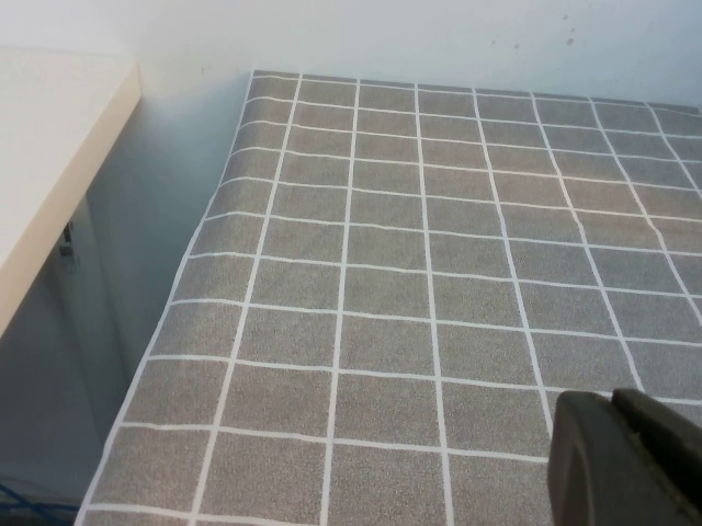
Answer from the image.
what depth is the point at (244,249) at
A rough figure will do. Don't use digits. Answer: four hundred one millimetres
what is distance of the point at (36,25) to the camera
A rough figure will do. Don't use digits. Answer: five hundred fifty-eight millimetres
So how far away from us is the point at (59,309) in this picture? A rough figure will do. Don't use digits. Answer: six hundred fifty-five millimetres
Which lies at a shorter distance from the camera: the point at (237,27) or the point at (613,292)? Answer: the point at (613,292)
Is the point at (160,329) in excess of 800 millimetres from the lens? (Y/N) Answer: N
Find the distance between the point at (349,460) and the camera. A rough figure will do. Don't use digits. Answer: two hundred ninety-five millimetres
